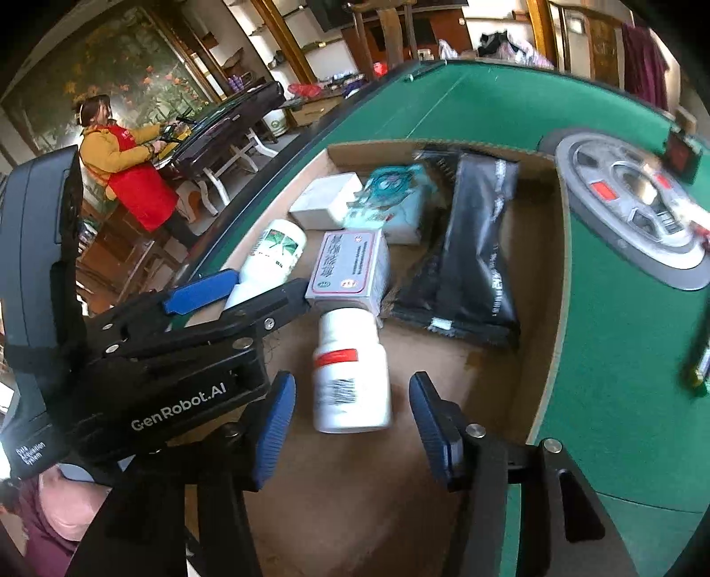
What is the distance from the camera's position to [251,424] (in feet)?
0.256

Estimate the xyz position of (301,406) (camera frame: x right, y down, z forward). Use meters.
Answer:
(-0.027, 0.055, 0.141)

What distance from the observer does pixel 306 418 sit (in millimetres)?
136

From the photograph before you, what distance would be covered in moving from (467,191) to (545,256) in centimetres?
5.7

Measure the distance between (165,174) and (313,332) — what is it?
5.649ft

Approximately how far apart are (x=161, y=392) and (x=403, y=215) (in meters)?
0.152

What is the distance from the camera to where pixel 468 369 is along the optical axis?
11.8cm

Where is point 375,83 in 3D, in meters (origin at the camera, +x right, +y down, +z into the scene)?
(0.047, -0.430, 0.393)

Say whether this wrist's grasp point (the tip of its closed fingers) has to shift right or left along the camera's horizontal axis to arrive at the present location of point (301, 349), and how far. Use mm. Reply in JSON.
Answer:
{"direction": "left", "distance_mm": 30}

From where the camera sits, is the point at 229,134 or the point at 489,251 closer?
the point at 489,251

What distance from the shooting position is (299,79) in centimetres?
197.4

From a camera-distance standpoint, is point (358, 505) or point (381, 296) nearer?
point (358, 505)

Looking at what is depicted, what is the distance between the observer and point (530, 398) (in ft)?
0.278

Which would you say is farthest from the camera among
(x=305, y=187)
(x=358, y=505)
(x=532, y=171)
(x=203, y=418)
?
(x=305, y=187)

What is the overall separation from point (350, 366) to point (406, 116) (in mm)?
320

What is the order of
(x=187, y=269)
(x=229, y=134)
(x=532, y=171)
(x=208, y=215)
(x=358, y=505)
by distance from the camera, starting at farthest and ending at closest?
(x=208, y=215) → (x=229, y=134) → (x=187, y=269) → (x=532, y=171) → (x=358, y=505)

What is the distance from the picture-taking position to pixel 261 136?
90.37 inches

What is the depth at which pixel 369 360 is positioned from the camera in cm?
11.7

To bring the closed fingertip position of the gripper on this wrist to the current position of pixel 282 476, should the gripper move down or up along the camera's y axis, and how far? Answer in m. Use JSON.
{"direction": "down", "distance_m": 0.055}

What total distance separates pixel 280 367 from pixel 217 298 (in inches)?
2.66

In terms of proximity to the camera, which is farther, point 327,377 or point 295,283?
point 295,283

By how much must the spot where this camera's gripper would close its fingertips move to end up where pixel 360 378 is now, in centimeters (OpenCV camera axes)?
(0.3, -0.7, -1.8)

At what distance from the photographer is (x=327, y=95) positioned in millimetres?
1774

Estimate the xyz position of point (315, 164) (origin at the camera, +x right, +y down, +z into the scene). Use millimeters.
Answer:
(-31, -128, 221)

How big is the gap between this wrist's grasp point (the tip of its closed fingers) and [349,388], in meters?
0.020

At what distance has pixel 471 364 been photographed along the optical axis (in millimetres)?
119

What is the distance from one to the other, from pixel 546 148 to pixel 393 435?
10.76 inches
